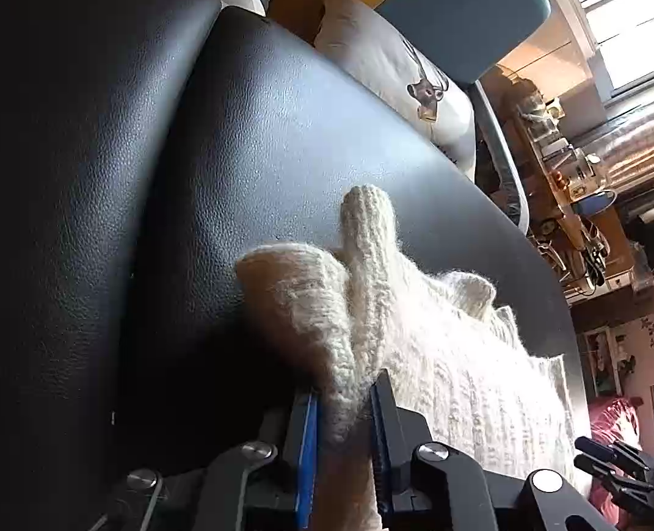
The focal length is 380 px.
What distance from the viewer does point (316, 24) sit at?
2.184 ft

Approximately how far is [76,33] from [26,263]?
14.4cm

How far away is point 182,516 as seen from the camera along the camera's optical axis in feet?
0.21

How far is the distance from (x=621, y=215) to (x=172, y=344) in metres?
2.77

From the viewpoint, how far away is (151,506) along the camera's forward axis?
0.06 meters

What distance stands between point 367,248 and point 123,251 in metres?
0.11

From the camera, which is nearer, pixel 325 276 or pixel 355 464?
pixel 355 464

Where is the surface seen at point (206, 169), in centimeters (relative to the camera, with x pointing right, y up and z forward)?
(-6.5, 5.2, 19.2)

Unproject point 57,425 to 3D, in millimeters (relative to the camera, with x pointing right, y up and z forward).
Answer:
(-99, -57, 102)

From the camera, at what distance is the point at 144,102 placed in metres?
0.18

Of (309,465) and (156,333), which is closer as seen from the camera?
(309,465)

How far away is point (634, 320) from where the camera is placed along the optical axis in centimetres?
217.8

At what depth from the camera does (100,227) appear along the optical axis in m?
0.14

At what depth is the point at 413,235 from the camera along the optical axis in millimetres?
319

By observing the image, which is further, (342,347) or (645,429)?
(645,429)

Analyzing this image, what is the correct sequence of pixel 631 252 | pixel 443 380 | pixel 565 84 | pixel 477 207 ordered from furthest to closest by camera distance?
1. pixel 631 252
2. pixel 565 84
3. pixel 477 207
4. pixel 443 380

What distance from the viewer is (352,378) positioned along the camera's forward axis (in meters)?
0.12

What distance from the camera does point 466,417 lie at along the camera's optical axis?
176 mm

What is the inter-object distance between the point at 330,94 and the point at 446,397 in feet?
0.86

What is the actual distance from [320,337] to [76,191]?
12.3cm

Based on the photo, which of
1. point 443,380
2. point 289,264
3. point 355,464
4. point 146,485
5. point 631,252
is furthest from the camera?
point 631,252

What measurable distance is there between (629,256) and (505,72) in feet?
4.72

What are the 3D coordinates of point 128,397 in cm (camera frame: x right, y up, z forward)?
(-7.9, -5.1, 12.8)
